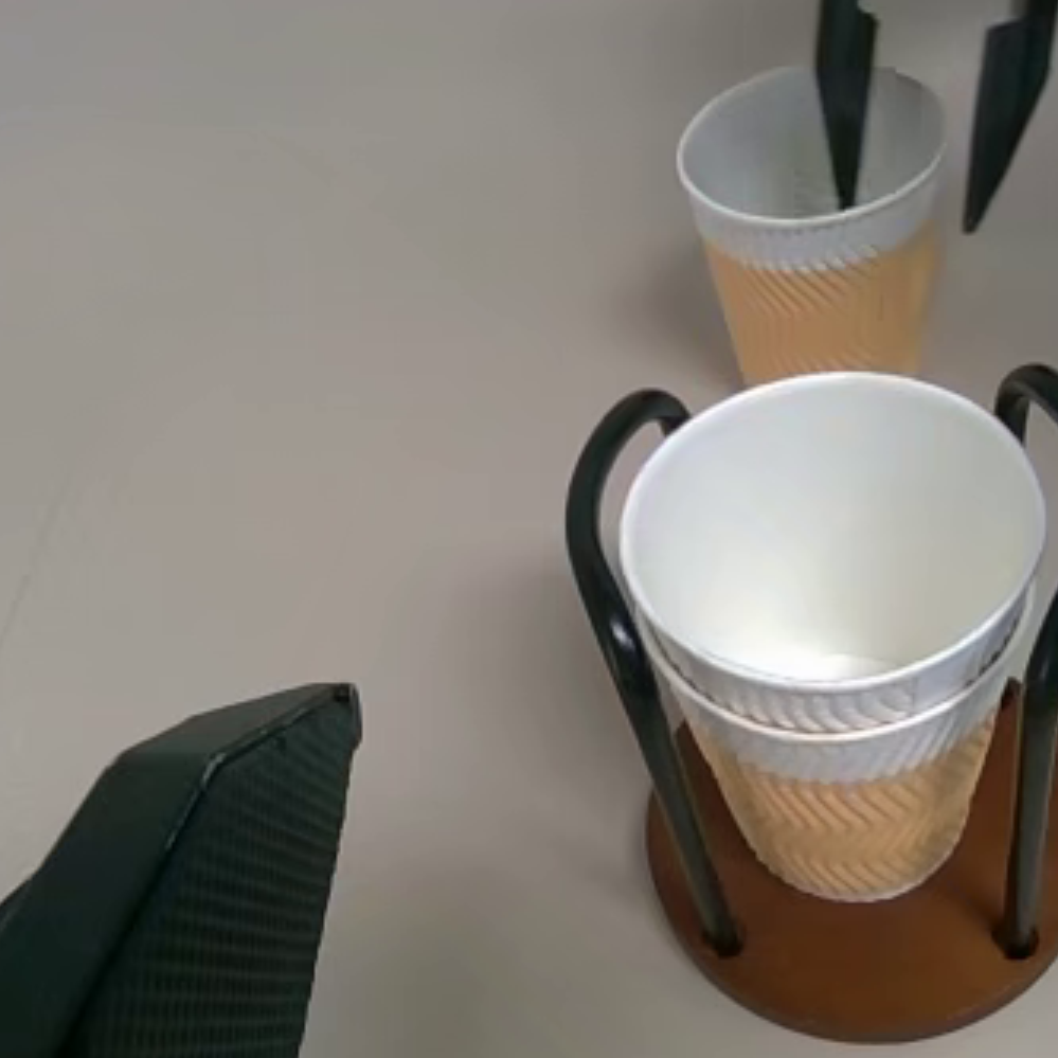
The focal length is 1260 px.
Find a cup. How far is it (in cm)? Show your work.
Pixel: (821, 284)
Endpoints: (700, 225), (932, 225)
Size in the image = 932 - 700 = 232 px
Physical size ≈ 6.1 cm
Distance from the camera = focal length × physical size / size in the image = 1260 × 6.1 / 232 = 33.1 cm
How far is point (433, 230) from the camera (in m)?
0.471
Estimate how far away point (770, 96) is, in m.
0.341
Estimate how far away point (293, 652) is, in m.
0.368
